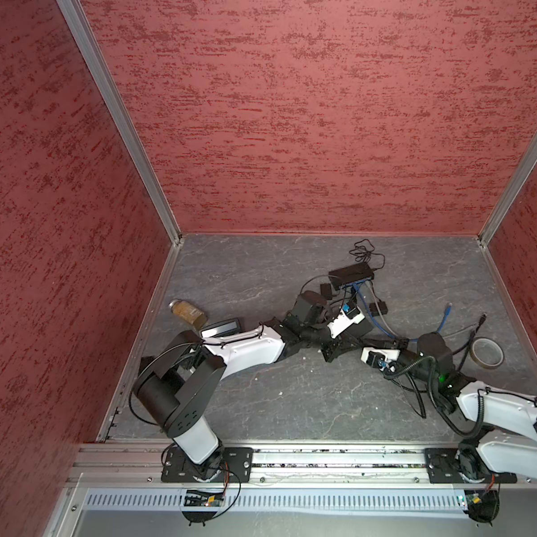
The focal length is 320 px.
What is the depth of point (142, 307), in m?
1.051
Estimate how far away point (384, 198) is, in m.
1.144
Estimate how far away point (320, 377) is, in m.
0.891
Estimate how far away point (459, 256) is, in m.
1.186
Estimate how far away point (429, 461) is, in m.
0.757
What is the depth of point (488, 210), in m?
1.192
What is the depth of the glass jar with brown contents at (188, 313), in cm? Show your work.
Edge pixels: (170, 302), (205, 324)
Actual span: about 12.9 cm
Apparent span = sqrt((205 - 170)^2 + (324 - 302)^2) = 41 px
Depth = focal length * actual span / apparent span = 320 * 12.9 / 41 = 100.7 cm
